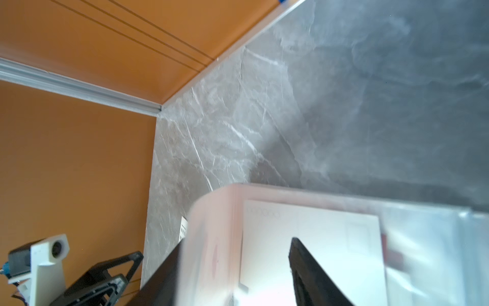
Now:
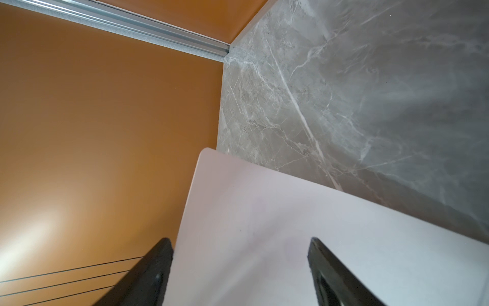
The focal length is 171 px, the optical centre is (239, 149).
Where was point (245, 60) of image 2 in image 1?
[170, 119]
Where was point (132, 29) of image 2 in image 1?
[77, 92]
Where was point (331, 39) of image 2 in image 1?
[204, 116]
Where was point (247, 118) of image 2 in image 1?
[172, 155]
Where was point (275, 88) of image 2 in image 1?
[185, 136]
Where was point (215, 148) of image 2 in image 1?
[149, 181]
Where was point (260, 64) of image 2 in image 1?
[178, 122]
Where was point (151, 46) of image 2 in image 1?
[93, 104]
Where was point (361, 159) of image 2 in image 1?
[213, 165]
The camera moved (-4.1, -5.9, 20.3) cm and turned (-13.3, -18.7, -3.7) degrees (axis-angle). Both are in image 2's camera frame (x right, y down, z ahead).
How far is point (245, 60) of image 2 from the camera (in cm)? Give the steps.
Same point in image 1: (170, 119)
Lens distortion: small, but non-square pixels can throw off triangulation
Estimated depth ≈ 37.3 cm
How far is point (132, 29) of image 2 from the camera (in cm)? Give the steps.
Same point in image 1: (77, 92)
Lens distortion: small, but non-square pixels can throw off triangulation
Estimated depth ≈ 44.2 cm
